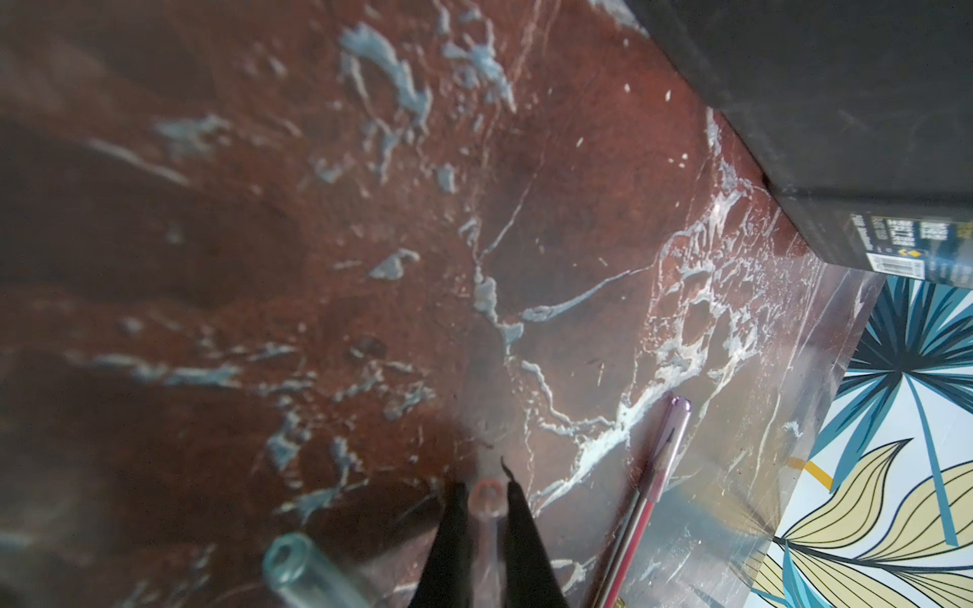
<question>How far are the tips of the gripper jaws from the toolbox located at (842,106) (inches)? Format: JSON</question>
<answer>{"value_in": 5.2}</answer>
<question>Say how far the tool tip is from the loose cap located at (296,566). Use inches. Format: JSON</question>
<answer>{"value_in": 1.8}</answer>
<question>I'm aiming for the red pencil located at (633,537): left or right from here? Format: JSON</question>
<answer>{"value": "right"}</answer>
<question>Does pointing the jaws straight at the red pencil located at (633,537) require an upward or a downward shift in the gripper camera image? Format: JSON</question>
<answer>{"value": "down"}</answer>
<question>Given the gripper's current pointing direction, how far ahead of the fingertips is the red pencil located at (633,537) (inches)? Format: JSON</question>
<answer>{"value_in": 1.4}</answer>
